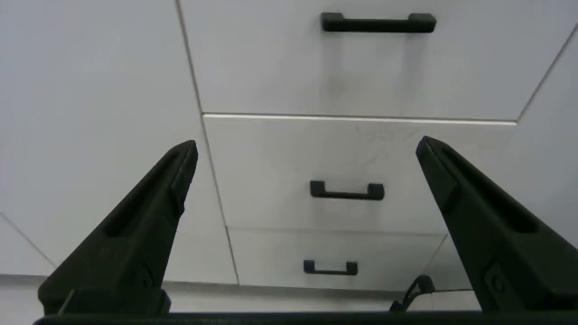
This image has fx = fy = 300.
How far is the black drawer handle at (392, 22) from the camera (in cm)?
26.3
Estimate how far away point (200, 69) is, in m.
0.315
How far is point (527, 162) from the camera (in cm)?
38.3
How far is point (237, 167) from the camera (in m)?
0.402
